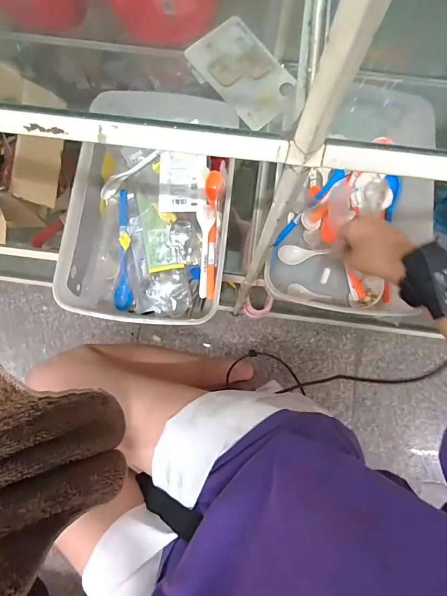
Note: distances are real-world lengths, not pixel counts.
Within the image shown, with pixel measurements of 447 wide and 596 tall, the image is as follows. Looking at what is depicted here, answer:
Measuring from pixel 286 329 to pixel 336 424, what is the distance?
18.13 inches

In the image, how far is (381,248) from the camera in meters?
0.392

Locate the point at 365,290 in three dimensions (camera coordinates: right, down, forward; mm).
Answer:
(212, -12, 521)

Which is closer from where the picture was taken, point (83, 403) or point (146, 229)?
point (83, 403)

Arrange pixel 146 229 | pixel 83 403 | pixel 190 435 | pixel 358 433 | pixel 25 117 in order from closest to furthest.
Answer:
pixel 25 117 < pixel 83 403 < pixel 190 435 < pixel 146 229 < pixel 358 433

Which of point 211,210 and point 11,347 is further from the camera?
point 11,347

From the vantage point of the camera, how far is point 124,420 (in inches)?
18.24

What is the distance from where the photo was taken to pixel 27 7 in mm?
567

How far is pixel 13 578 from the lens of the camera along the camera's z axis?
257mm

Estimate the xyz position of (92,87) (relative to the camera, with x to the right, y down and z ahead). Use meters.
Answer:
(-0.366, -0.588, 0.938)

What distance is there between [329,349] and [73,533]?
70.4 centimetres

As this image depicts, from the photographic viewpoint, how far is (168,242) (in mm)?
495

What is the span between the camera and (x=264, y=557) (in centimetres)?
30.1

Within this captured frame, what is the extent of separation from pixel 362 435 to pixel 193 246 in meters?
0.725

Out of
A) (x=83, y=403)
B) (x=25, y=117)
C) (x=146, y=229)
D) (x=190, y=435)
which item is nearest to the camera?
(x=25, y=117)

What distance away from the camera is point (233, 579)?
1.012 feet

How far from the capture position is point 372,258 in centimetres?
39.9

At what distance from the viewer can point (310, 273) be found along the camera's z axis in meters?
0.532

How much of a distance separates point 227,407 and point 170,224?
0.275m

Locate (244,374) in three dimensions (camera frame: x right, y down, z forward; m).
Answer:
(0.048, 0.171, 0.788)

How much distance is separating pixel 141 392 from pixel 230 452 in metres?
0.161

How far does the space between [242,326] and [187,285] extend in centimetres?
48.9
